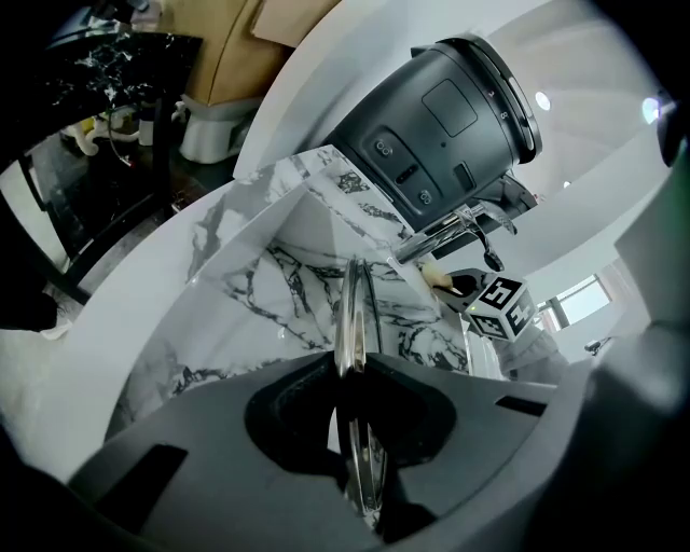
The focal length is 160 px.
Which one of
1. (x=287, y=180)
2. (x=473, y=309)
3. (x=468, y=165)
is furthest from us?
(x=468, y=165)

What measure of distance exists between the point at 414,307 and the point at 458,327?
11.4 centimetres

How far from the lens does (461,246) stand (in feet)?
1.956

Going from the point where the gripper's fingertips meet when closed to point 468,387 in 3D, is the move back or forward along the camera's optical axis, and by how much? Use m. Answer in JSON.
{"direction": "back", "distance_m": 0.061}

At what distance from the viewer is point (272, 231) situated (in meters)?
0.220

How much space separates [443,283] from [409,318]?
0.392 feet

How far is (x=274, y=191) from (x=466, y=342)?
41.2cm

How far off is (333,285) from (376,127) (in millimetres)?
513

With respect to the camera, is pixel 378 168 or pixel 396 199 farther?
pixel 396 199

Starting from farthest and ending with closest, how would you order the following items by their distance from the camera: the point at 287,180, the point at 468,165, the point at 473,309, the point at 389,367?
1. the point at 468,165
2. the point at 473,309
3. the point at 287,180
4. the point at 389,367

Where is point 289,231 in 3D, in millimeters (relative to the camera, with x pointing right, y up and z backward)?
(-90, 72, -262)

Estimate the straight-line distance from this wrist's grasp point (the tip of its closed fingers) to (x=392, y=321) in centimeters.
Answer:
32.1

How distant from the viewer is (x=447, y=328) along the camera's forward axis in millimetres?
330

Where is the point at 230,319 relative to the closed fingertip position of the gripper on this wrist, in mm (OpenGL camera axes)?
(-158, -7, -77)

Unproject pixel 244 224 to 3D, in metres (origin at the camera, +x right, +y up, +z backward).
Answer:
(-0.053, 0.027, -0.078)

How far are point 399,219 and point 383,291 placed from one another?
14.4 cm

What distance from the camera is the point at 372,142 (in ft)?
1.461

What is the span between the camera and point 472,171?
435mm

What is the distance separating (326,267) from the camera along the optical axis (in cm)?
30.8

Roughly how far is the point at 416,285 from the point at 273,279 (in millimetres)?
270

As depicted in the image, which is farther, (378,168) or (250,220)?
(378,168)

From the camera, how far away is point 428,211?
1.915ft

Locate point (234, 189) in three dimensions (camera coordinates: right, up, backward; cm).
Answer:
(-6.6, 5.1, -8.1)

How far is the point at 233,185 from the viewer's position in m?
0.082

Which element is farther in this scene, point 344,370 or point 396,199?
point 396,199

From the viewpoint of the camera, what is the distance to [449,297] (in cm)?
29.0

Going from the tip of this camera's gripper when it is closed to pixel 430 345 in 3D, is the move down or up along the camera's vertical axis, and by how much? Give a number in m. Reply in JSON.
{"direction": "down", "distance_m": 0.115}
